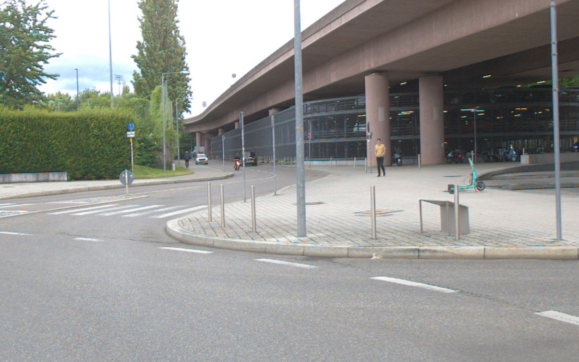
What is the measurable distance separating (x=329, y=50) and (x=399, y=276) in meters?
61.6

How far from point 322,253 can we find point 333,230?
2365 mm

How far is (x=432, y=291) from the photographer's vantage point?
30.1 ft

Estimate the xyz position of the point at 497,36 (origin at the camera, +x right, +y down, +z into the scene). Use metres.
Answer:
(12.48, -8.25, 46.83)

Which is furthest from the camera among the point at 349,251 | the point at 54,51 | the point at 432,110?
the point at 432,110

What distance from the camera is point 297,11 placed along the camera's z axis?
1456cm

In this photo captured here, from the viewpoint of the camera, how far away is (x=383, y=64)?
6141cm

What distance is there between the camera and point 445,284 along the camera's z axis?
979 centimetres

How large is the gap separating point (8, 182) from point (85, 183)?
13.8 feet

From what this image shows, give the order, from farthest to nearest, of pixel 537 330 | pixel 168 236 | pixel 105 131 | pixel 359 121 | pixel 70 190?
pixel 359 121 > pixel 105 131 > pixel 70 190 > pixel 168 236 > pixel 537 330

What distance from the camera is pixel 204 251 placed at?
560 inches

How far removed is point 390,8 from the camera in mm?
51397

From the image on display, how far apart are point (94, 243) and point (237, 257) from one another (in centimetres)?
424

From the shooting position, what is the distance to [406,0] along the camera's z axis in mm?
48557

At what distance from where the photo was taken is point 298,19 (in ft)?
47.8

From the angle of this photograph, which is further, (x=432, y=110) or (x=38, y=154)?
(x=432, y=110)

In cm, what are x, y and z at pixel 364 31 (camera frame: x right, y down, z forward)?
(576, -1102, 6004)

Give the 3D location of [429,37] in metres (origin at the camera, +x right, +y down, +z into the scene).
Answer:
(9.37, -9.18, 52.07)

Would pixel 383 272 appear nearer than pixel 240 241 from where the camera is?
Yes

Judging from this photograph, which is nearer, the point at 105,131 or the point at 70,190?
the point at 70,190

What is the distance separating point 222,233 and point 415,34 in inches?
1636

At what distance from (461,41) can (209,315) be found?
42980mm

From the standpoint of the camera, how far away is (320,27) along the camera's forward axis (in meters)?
63.6
